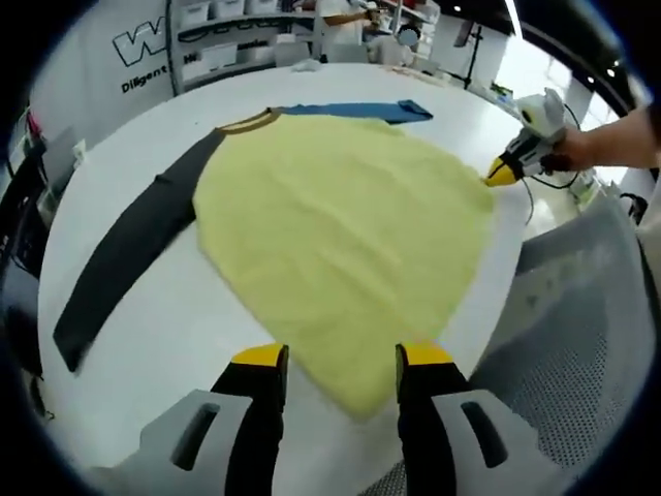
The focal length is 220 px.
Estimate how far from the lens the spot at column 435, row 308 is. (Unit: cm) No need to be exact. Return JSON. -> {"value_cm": 16}
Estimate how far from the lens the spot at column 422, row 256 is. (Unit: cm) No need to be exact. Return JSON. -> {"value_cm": 19}
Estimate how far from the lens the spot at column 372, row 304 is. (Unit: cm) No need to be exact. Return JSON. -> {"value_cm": 16}
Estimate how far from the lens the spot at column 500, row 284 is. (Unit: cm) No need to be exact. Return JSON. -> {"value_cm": 18}
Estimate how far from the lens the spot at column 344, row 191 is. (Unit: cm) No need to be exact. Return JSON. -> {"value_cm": 23}
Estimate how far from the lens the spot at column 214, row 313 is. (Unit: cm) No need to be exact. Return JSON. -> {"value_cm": 14}
